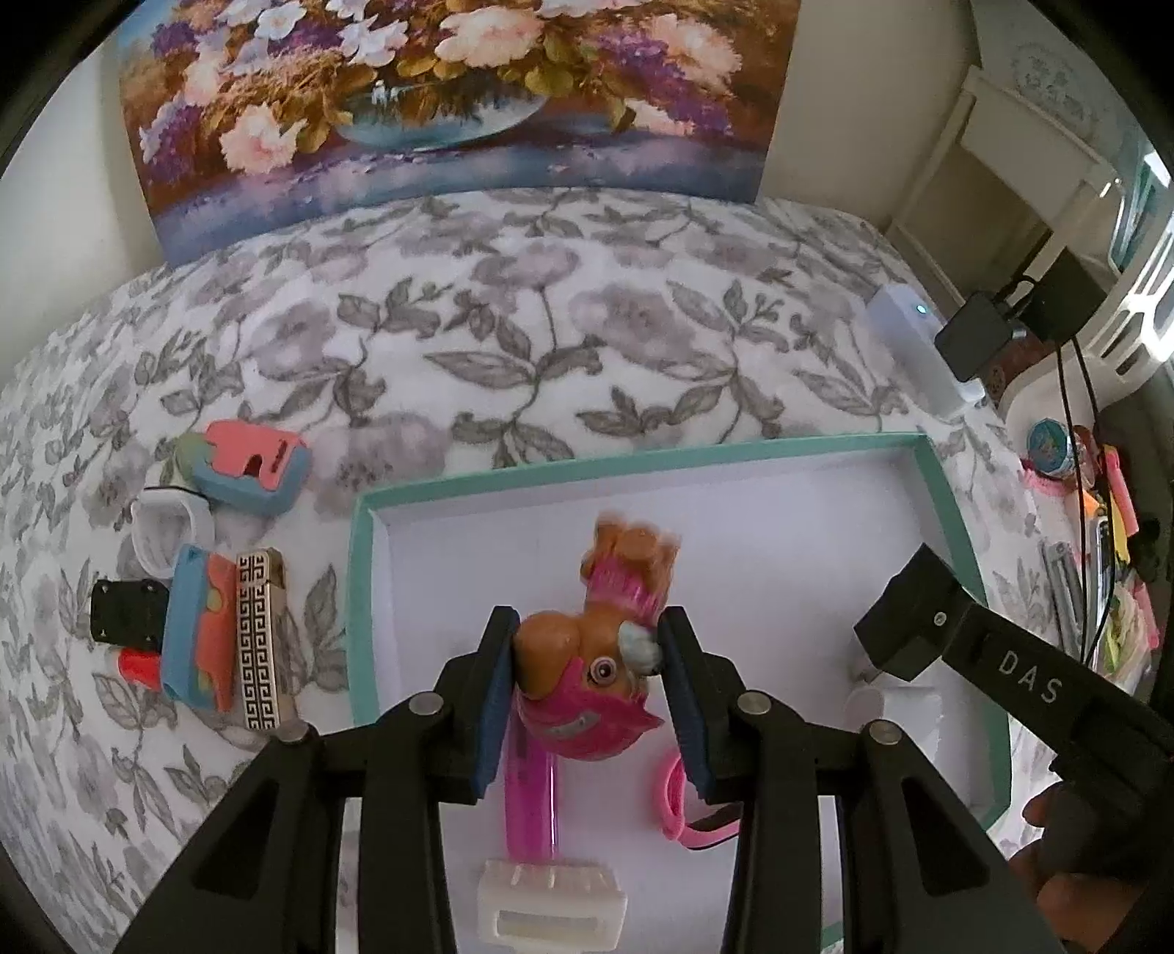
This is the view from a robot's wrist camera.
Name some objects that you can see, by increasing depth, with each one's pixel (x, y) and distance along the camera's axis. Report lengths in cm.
- pink plastic ring: [668, 793], 13.7 cm
- red plastic object: [216, 635], 13.8 cm
- patterned rectangular block: [261, 605], 15.2 cm
- blue and orange eraser: [246, 466], 17.2 cm
- red plastic object: [240, 448], 17.5 cm
- white tray: [786, 545], 19.6 cm

